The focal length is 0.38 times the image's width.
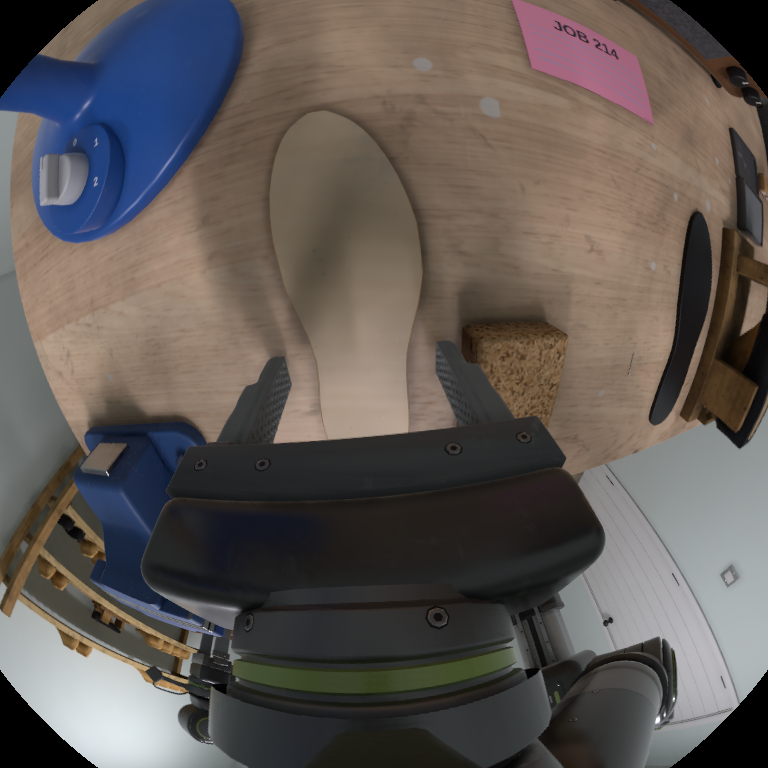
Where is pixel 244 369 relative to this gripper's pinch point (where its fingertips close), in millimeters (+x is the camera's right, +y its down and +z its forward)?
(-78, 2, 10)

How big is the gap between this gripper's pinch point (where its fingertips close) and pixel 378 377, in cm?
1.8

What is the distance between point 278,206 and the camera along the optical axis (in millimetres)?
123

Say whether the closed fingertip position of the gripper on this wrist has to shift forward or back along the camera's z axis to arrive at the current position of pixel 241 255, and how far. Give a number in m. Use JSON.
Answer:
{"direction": "back", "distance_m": 0.024}

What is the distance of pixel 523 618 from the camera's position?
530 millimetres

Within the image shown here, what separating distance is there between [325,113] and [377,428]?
195 mm

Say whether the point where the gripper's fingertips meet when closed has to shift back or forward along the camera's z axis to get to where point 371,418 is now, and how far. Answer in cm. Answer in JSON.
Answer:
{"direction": "forward", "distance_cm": 2.7}

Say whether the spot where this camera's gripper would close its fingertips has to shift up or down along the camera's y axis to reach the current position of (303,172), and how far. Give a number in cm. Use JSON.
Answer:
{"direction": "up", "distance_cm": 9.6}

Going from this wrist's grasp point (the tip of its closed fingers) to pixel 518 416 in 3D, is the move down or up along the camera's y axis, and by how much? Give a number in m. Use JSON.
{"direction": "down", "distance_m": 0.033}

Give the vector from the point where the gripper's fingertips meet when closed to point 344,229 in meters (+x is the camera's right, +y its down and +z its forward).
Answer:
(-0.007, -0.068, -0.030)

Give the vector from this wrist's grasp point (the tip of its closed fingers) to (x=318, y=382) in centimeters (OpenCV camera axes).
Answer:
(-2.8, 1.1, 1.2)

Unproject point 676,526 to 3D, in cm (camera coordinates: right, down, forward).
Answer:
(145.4, 70.8, 76.9)

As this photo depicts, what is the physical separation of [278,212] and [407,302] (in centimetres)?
8.6

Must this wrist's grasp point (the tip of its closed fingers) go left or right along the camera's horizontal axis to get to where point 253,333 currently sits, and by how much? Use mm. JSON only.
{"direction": "left", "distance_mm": 66}

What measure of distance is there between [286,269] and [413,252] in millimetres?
68

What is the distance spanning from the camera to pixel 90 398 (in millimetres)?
170

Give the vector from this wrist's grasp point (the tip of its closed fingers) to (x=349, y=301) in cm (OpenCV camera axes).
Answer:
(-0.6, -3.3, -1.1)

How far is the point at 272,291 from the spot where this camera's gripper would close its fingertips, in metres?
0.066

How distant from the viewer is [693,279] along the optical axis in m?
0.147

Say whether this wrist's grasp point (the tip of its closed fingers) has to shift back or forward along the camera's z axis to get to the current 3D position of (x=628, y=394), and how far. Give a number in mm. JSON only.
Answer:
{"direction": "forward", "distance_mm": 47}
